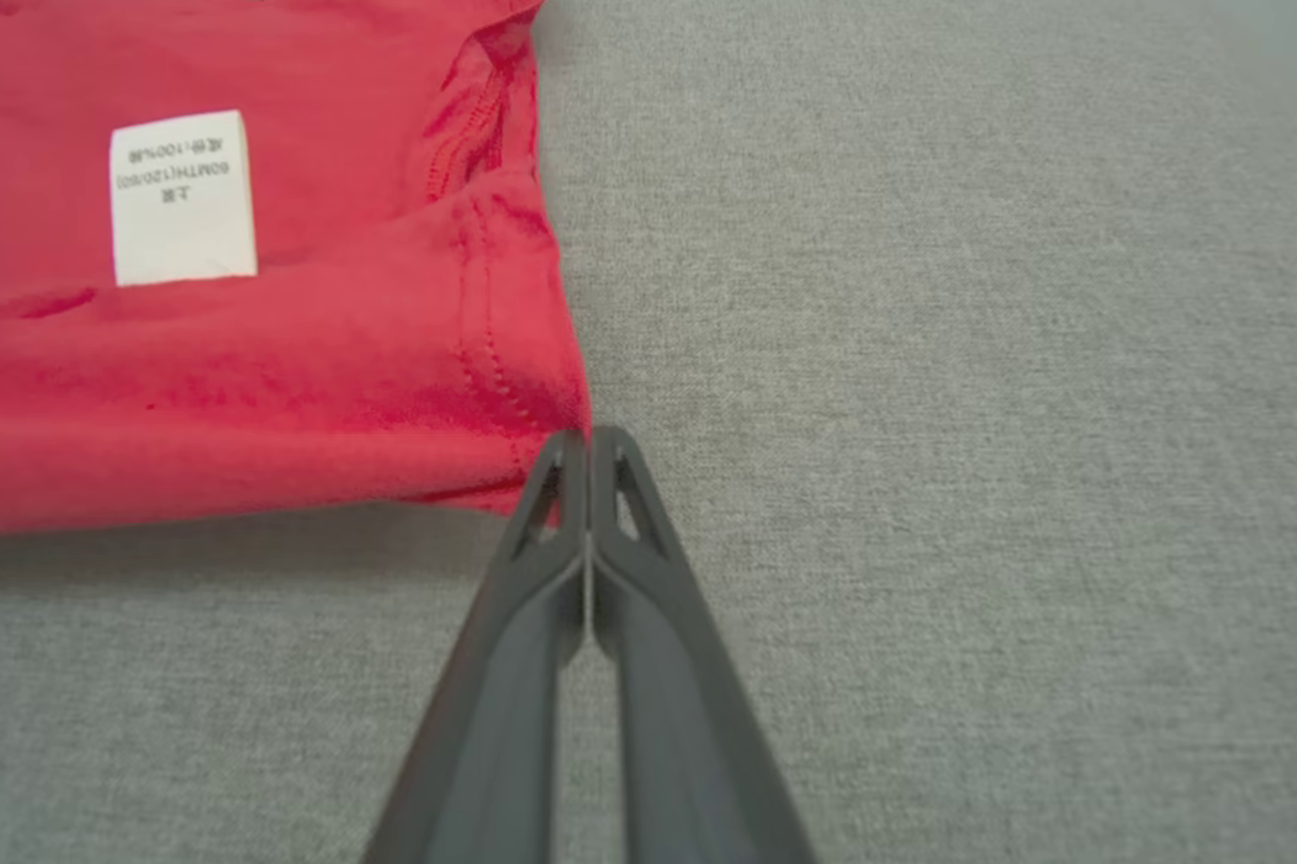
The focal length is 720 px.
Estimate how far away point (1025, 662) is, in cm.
12.7
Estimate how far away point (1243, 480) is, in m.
0.145
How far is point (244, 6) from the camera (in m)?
0.251
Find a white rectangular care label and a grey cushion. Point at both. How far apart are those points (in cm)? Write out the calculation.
White rectangular care label: pixel (184, 244), depth ≈ 17.9 cm
Grey cushion: pixel (1032, 302), depth ≈ 17.5 cm
Difference in the image plane ≈ 21.0 cm
Depth difference = 17.9 - 17.5 = 0.4 cm
Distance = √(difference in the image plane² + depth difference²) = √(21.0² + 0.4²) = 21.0 cm
